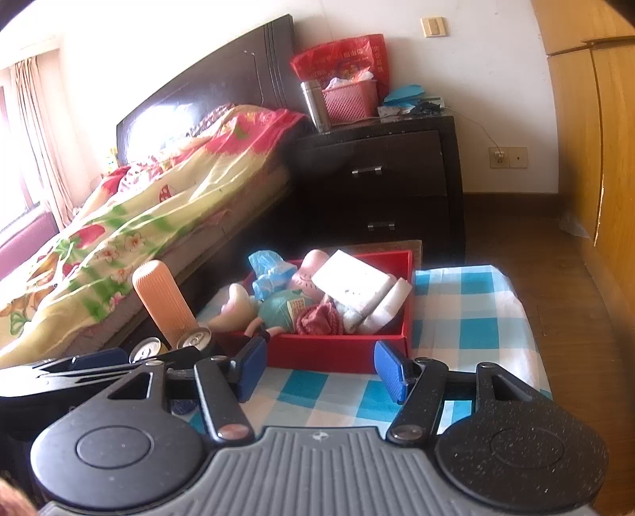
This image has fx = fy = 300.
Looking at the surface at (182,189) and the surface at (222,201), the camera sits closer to the surface at (222,201).
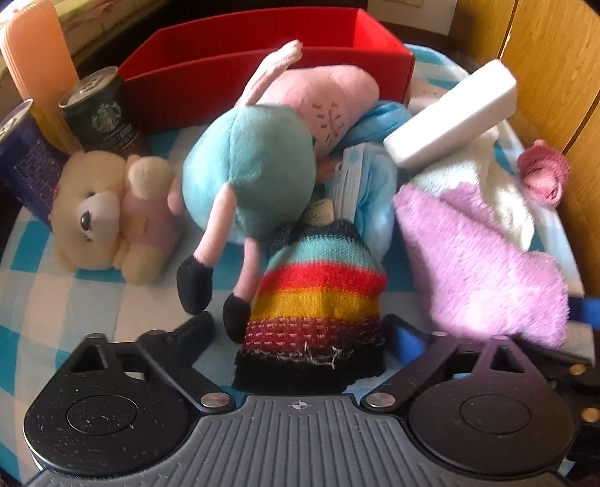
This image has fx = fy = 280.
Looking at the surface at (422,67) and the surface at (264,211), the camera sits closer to the surface at (264,211).
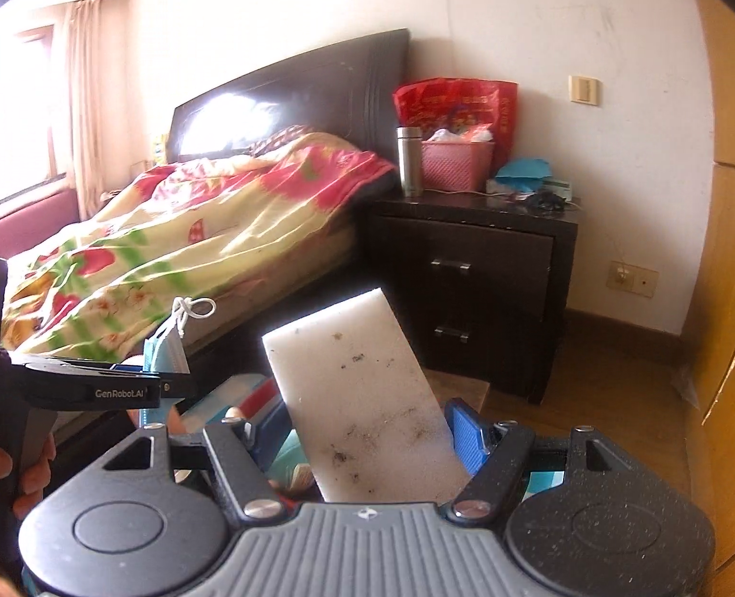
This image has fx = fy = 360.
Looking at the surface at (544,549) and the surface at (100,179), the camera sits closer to the surface at (544,549).
